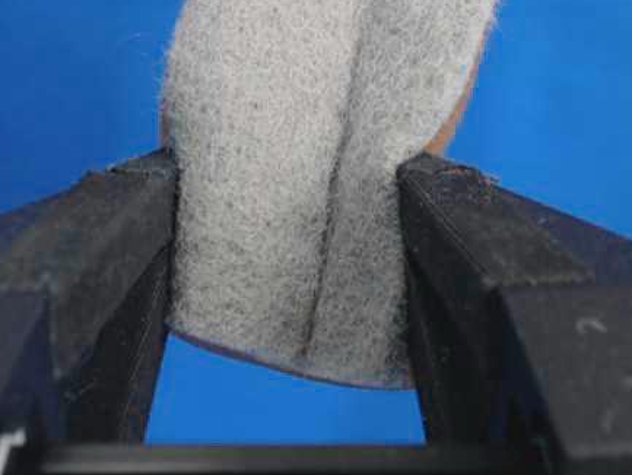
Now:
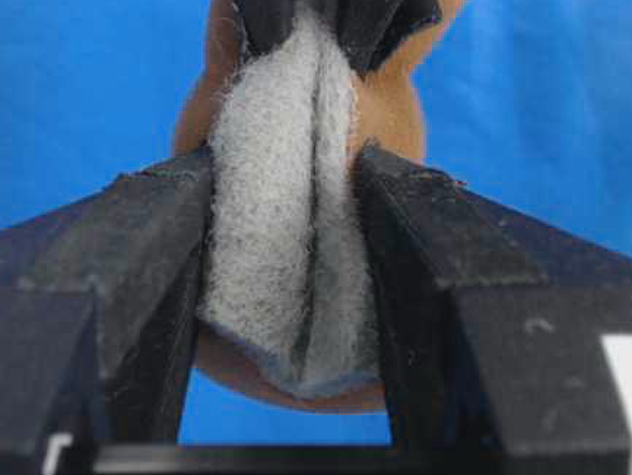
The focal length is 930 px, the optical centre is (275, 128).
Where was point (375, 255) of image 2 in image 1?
on the gripper
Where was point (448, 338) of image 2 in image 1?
on the gripper
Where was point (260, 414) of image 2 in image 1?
hidden
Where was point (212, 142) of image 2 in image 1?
moved
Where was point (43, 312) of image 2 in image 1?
on the gripper
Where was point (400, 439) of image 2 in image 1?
on the gripper
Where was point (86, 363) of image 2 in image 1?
on the gripper
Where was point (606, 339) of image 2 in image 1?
on the gripper
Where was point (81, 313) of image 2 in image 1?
on the gripper
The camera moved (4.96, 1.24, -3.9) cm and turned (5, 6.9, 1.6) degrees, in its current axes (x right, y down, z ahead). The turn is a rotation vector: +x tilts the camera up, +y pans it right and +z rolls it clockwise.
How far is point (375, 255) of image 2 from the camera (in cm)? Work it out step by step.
In image 1: it moves with the camera, so can't triangulate
Depth: about 12.6 cm
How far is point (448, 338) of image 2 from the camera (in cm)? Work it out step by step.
In image 1: it moves with the camera, so can't triangulate
Depth: about 8.3 cm
